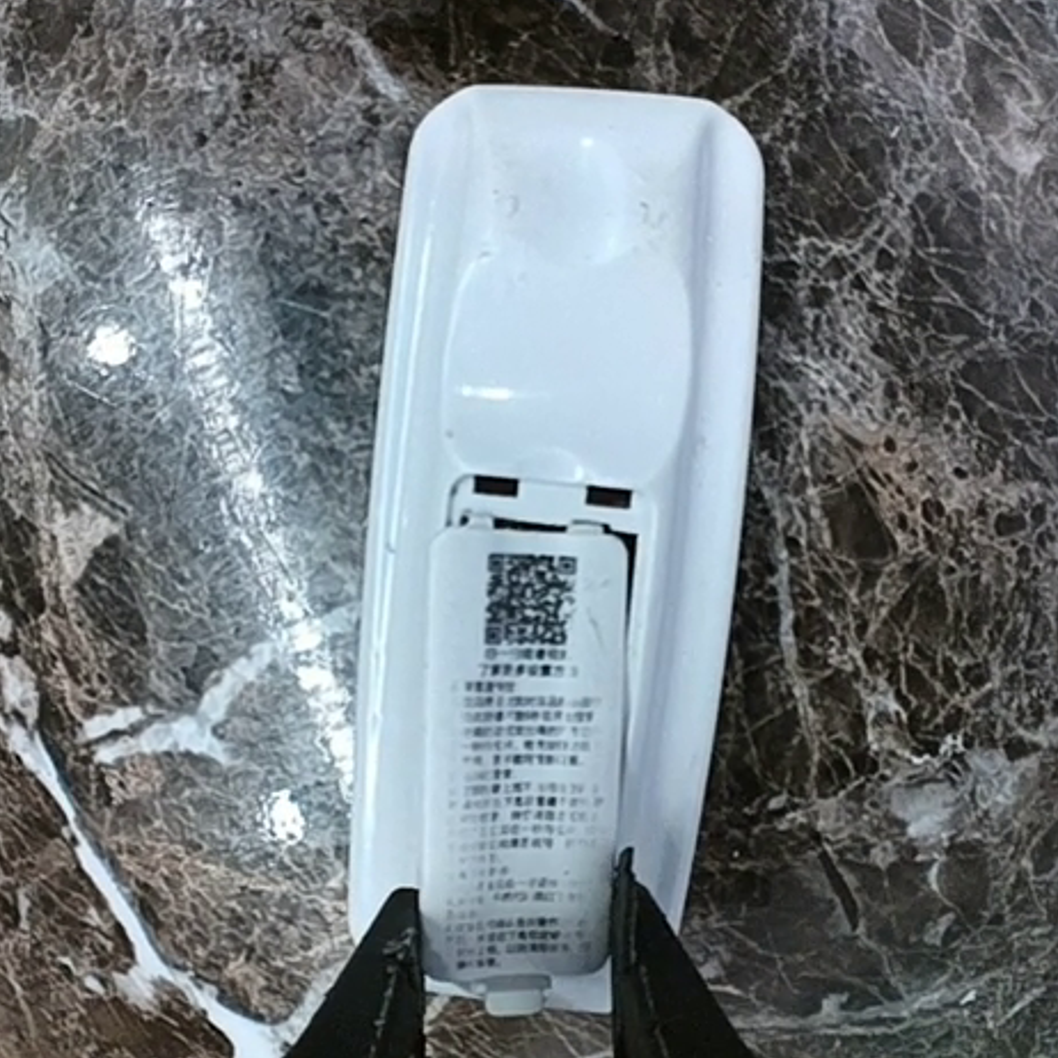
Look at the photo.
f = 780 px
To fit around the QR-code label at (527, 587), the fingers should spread 1 cm.
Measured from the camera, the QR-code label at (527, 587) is 9 cm away.
